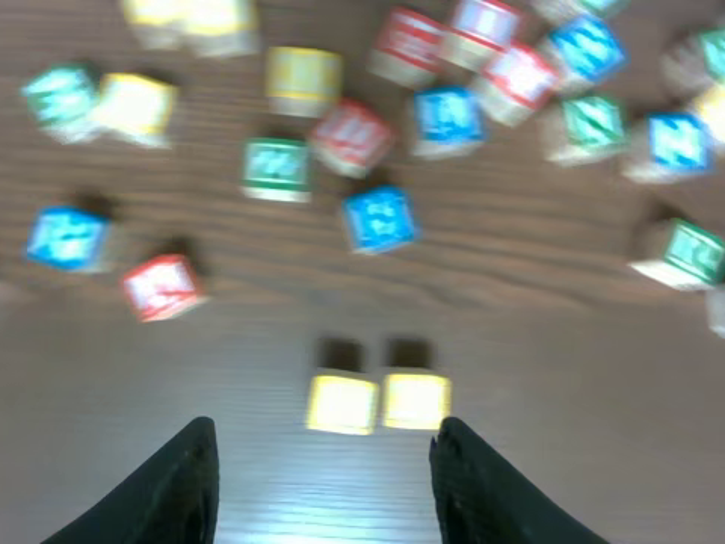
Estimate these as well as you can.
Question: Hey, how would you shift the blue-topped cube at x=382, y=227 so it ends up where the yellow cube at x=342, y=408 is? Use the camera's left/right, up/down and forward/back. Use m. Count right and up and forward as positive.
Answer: [-0.024, -0.102, -0.006]

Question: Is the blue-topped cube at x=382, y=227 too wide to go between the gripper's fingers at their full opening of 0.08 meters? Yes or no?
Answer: No.

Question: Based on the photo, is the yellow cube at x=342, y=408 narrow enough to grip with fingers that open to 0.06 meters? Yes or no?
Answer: Yes.

